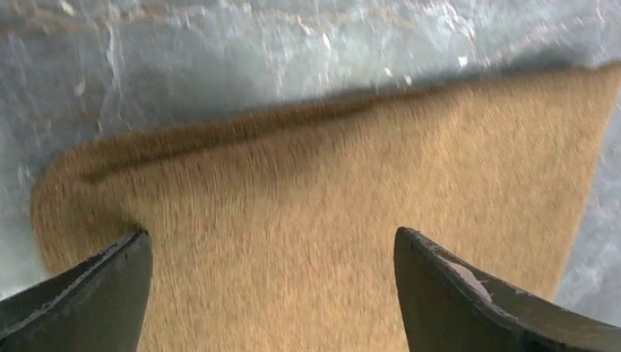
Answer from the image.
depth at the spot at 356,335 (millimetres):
230
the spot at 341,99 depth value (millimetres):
177
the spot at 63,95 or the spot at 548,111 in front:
spot at 63,95
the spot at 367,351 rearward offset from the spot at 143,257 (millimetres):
105
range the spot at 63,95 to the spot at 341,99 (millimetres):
92
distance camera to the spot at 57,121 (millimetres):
133
